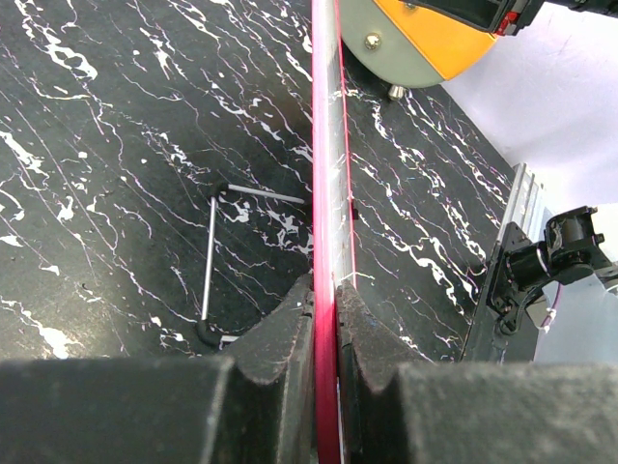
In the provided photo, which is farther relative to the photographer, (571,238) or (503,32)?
(571,238)

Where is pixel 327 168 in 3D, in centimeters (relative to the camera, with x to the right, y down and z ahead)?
(0.7, -2.1, 14.1)

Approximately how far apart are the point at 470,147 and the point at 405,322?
0.404 metres

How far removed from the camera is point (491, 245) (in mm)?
651

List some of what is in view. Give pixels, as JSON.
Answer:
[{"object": "thin wire stand", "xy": [210, 251]}]

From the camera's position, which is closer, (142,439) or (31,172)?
(142,439)

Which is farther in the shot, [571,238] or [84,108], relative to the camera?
[571,238]

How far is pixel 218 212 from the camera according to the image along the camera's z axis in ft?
1.338

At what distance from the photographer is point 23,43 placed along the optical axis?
370 mm

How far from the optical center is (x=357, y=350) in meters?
0.082

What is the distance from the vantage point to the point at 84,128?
14.55 inches

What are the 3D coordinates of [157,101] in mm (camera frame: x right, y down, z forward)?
(-148, -128, 420)

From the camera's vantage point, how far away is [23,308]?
296mm

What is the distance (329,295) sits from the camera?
12.2 cm

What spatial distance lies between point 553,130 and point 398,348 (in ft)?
2.720

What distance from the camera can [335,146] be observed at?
0.155m

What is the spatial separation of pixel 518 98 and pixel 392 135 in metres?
0.309

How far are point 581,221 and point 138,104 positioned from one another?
55.9cm
